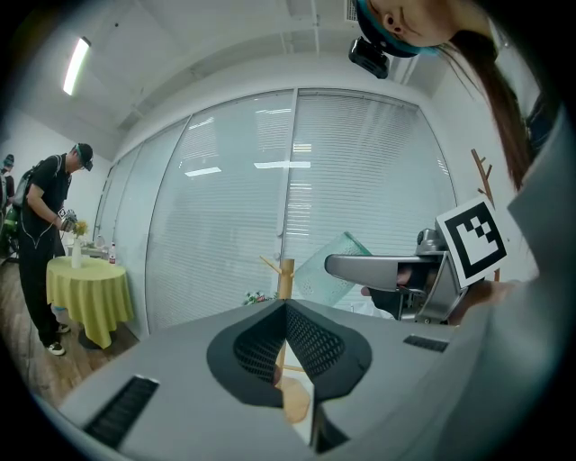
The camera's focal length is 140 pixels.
Measure how far the mug tree @ [285, 273] and point [181, 143] are from each other. Measure in cm.
147.9 cm
Estimate how far point [199, 130] lies from point [319, 200] in the physical scene. Measure in cm.
122.1 cm
Work out how far point [262, 152] is from point [169, 284]. Measure in cm.
106.7 cm
Work out how far the mug tree @ [285, 273] is from the camera's viewpoint. Measure in cm.
22.6 cm
Does point [184, 152] appear closer to the camera than point [169, 284] in this picture?
No
If I'm looking through this camera, how far away is point [316, 225] in cm?
64.3 cm
In this picture, how far from the camera is point [319, 200] in cm?
65.8 cm
